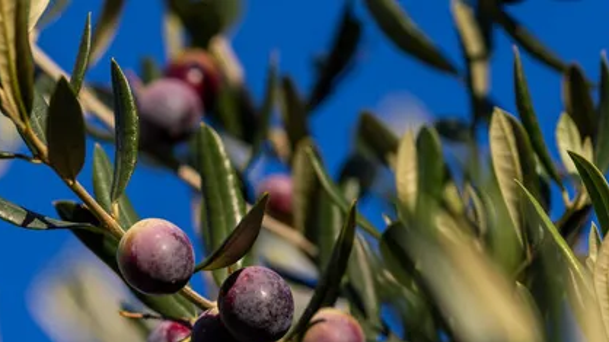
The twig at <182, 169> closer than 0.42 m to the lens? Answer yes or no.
no
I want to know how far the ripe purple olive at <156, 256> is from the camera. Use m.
0.426 m.
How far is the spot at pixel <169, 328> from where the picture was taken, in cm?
That's 48.9 cm.
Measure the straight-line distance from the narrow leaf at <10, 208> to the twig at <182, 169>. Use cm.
The distance is about 17.9 cm.
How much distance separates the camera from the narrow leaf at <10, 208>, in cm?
It's roughly 43.3 cm from the lens.
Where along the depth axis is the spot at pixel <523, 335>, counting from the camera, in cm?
Around 42.4 cm.
